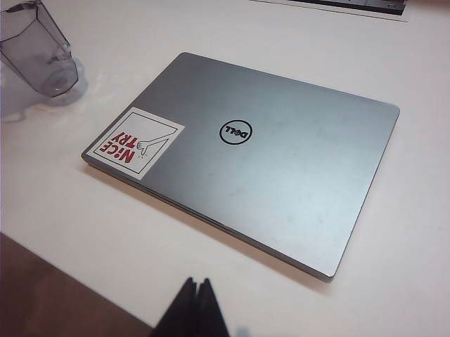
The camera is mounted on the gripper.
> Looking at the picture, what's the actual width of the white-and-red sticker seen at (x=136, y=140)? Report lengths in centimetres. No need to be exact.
About 9 cm.
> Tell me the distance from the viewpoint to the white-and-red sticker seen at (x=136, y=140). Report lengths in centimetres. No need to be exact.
About 40 cm.
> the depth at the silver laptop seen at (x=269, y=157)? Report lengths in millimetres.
About 362 mm.
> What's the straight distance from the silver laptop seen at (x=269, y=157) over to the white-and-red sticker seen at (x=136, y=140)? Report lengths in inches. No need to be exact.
About 7 in.
